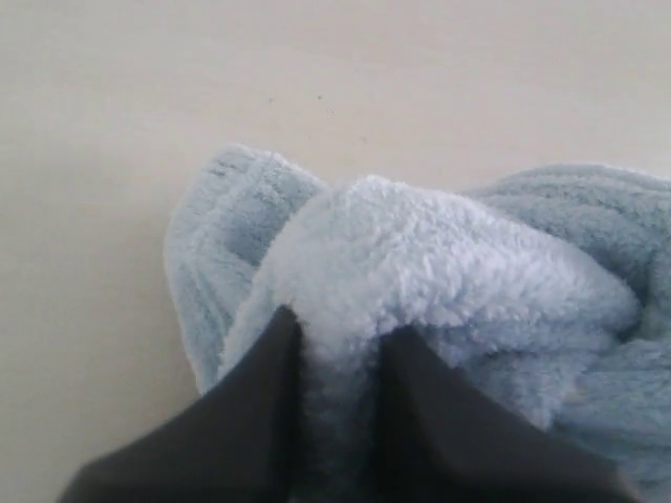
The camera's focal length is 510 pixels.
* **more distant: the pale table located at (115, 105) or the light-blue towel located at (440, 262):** pale table
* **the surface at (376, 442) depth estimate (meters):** 0.098
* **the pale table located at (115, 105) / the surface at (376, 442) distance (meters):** 0.176
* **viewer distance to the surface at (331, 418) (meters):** 0.101
